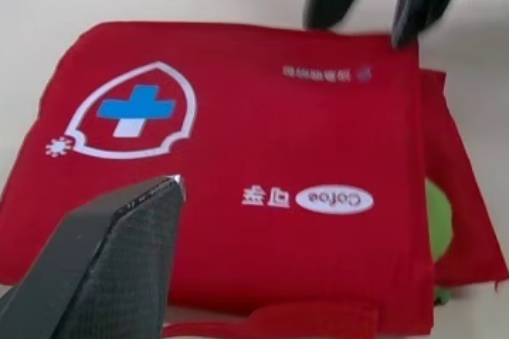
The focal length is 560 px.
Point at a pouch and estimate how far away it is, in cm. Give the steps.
Location: (244, 152)
Edge pixels: (11, 169), (481, 195)
Span in pixels = sqrt((481 - 11)**2 + (195 - 169)**2) = 471 px
True span ~ 20.2 cm
Depth = focal length * true span / span in pixels = 560 * 20.2 / 471 = 24.0 cm
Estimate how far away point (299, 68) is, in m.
0.269
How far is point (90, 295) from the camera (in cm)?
6.4
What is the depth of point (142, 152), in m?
0.231
